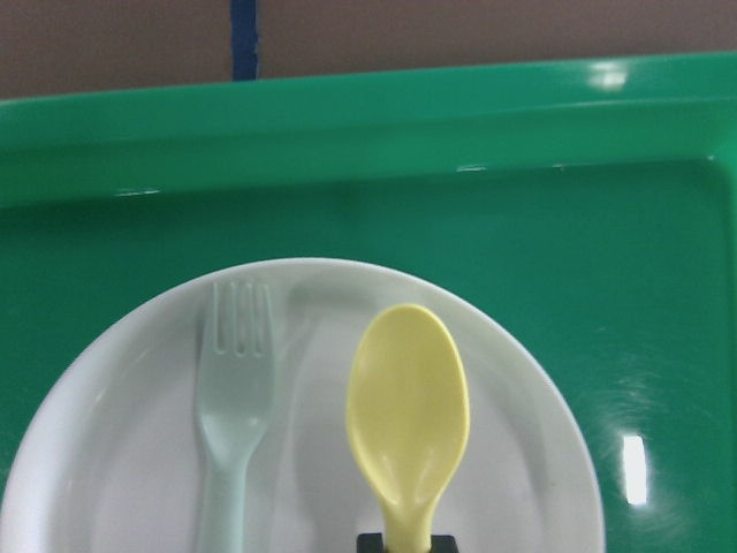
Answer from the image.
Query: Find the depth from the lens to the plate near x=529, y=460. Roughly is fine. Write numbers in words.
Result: Eighteen centimetres
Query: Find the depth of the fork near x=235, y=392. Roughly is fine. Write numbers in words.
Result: Seventeen centimetres
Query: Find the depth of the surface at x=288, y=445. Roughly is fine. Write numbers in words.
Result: Eighteen centimetres
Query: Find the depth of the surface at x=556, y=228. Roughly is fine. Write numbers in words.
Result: Nineteen centimetres
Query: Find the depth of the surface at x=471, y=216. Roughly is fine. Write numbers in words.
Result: Nineteen centimetres
